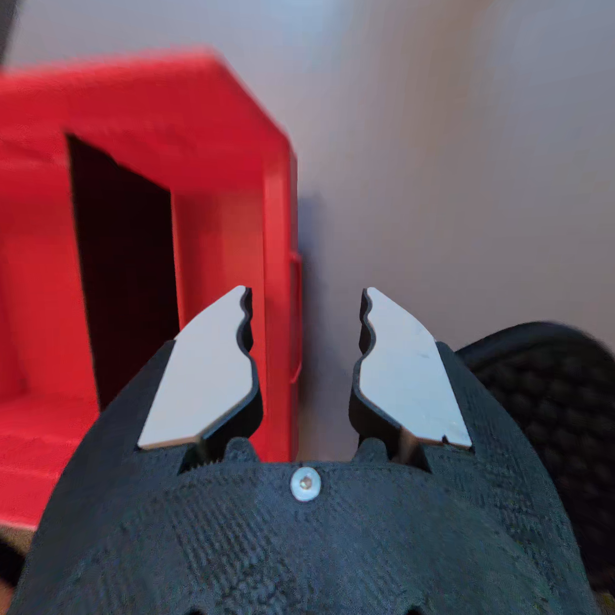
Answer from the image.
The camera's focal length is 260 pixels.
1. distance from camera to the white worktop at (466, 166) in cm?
17.6
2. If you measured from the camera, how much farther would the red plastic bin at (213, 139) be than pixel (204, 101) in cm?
2.6
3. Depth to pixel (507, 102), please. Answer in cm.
16.7
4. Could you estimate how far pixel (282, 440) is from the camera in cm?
17.0
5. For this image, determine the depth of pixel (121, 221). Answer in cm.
15.6
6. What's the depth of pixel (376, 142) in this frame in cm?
18.2
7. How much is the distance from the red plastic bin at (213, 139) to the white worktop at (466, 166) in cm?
16.3
